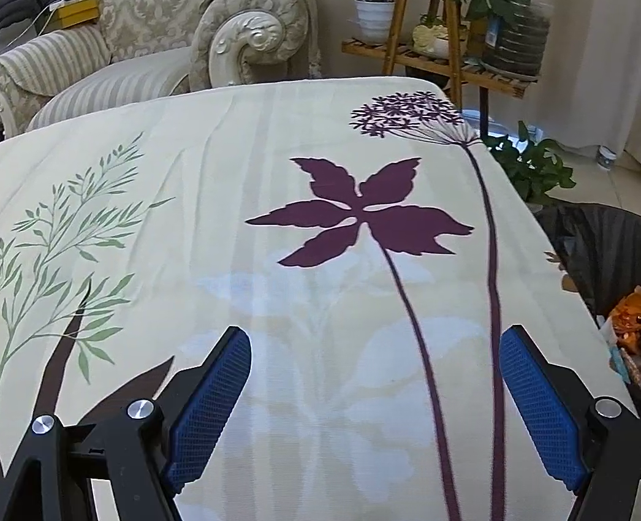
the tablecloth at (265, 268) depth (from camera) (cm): 21
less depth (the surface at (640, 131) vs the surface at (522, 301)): surface at (522, 301)
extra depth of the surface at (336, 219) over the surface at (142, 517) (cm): 19
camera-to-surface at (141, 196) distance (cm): 27
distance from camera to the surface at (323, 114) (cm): 34
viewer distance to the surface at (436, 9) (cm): 92
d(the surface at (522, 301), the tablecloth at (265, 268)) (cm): 14
